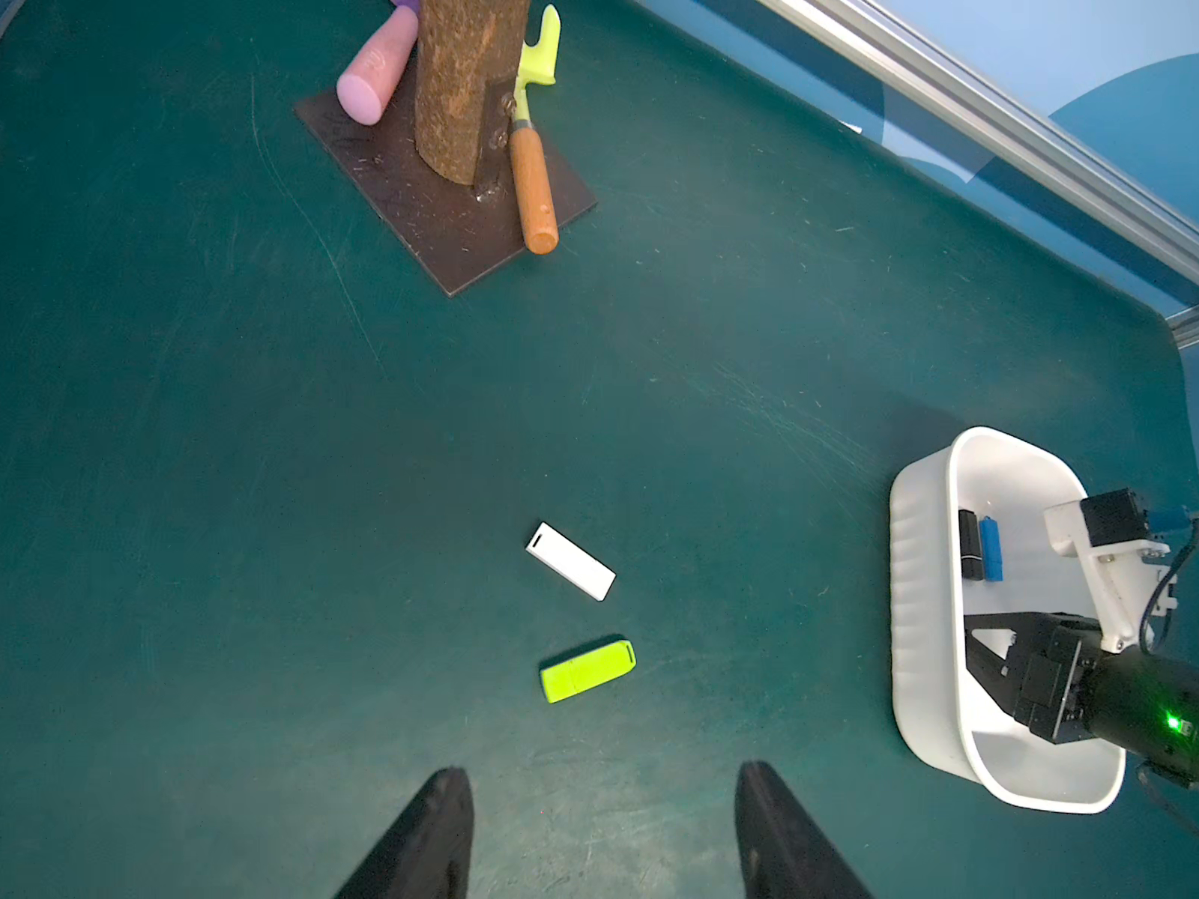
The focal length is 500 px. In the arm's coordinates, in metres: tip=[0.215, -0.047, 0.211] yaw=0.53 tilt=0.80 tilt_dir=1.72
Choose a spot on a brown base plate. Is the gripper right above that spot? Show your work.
Brown base plate: pixel (458, 232)
Spot straight below the gripper: (480, 659)
Gap right in the image ≈ -0.030 m
Gap up in the image ≈ 0.244 m
Image right, in the arm's axes = (cos(yaw), sin(yaw)) = (cos(0.53), sin(0.53)) = (0.863, 0.506)
Image up, in the arm's axes = (-sin(yaw), cos(yaw)) = (-0.506, 0.863)
Move = gap right × image right + gap up × image up = -0.030 × (0.863, 0.506) + 0.244 × (-0.506, 0.863) = (-0.149, 0.195) m
Target = tip + move = (0.215, -0.047) + (-0.149, 0.195) = (0.066, 0.148) m
Length of the move = √((-0.149)² + 0.195²) = 0.245 m
Lined up (within 0.02 m)? 0.245 ≥ 0.02, so no
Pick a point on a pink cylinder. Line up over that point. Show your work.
Pink cylinder: pixel (369, 79)
Spot straight below the gripper: (480, 659)
Gap right in the image ≈ -0.087 m
Gap up in the image ≈ 0.303 m
Image right, in the arm's axes = (cos(yaw), sin(yaw)) = (cos(0.53), sin(0.53)) = (0.863, 0.506)
Image up, in the arm's axes = (-sin(yaw), cos(yaw)) = (-0.506, 0.863)
Move = gap right × image right + gap up × image up = -0.087 × (0.863, 0.506) + 0.303 × (-0.506, 0.863) = (-0.228, 0.217) m
Target = tip + move = (0.215, -0.047) + (-0.228, 0.217) = (-0.013, 0.170) m
Length of the move = √((-0.228)² + 0.217²) = 0.315 m
Lined up before the move (within 0.02 m)? 0.315 ≥ 0.02, so no
